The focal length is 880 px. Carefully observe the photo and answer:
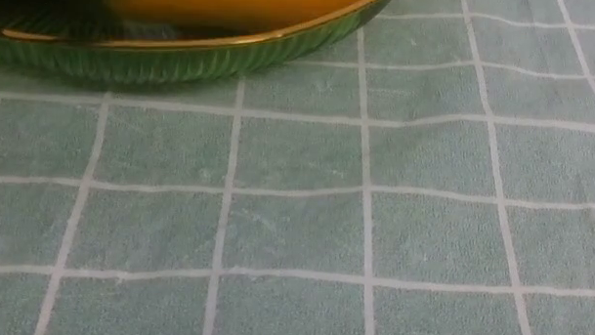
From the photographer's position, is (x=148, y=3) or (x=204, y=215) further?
(x=148, y=3)

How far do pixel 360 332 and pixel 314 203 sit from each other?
0.183 ft

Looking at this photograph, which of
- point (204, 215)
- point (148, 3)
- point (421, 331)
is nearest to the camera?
point (421, 331)

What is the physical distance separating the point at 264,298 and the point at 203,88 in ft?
0.351

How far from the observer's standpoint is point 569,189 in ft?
1.020

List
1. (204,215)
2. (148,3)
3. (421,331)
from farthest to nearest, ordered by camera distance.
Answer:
(148,3)
(204,215)
(421,331)

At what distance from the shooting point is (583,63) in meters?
0.368

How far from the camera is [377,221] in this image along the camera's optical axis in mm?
296

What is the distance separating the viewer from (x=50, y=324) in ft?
0.858

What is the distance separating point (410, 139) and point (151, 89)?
0.101 meters

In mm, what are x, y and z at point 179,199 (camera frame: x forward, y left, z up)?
(301, 40, -11)

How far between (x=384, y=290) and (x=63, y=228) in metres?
0.105

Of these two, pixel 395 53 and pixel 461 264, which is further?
pixel 395 53

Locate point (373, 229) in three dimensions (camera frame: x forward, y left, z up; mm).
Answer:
(294, -25, -21)

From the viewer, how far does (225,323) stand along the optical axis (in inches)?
10.35

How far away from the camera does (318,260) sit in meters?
0.283

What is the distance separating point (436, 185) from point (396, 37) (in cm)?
9.1

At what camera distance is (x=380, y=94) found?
34.8 centimetres

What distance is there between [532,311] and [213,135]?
0.131 metres

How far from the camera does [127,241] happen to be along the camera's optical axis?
28.7 cm

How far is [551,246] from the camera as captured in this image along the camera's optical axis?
0.290m

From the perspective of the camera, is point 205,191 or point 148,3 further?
point 148,3

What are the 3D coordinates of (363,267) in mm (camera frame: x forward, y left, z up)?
(281, -21, -32)
